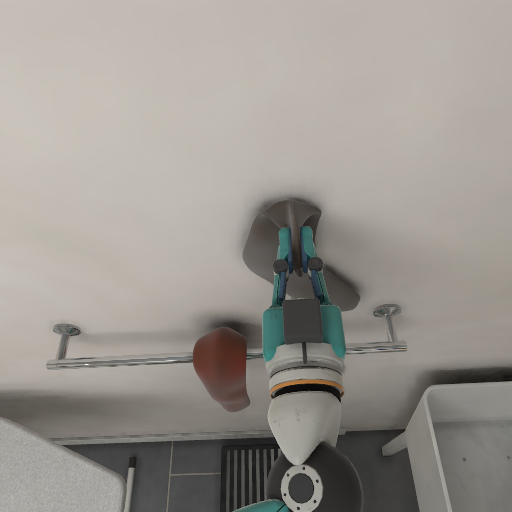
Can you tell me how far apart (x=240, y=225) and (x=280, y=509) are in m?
0.31

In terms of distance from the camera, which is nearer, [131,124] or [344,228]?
[131,124]

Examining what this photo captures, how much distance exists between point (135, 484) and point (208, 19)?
1816 millimetres

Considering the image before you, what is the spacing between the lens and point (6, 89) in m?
0.35

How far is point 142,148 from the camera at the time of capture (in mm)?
406

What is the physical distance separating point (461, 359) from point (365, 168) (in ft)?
2.35

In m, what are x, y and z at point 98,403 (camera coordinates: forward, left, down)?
(1.248, 0.465, 0.435)

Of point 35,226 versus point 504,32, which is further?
point 35,226

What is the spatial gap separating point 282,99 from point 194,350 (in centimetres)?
46.8

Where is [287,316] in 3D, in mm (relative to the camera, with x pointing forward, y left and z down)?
(353, -26, 51)

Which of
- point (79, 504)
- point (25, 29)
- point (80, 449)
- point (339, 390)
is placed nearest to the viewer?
point (25, 29)

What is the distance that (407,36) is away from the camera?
316 millimetres

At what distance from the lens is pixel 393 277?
63.1cm

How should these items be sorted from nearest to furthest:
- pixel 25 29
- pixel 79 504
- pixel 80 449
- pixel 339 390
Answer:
pixel 25 29 < pixel 339 390 < pixel 79 504 < pixel 80 449

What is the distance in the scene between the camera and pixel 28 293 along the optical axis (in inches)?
25.71

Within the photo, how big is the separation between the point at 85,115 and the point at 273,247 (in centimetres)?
25.1

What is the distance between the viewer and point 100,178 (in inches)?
17.31

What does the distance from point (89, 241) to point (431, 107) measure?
1.366 feet

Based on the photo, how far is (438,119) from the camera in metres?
0.38

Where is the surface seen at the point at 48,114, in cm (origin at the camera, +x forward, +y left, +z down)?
(37.0, 18.2, -12.4)

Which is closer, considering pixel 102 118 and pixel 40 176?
pixel 102 118

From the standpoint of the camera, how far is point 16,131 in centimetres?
38.6

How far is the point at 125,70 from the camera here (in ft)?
1.10
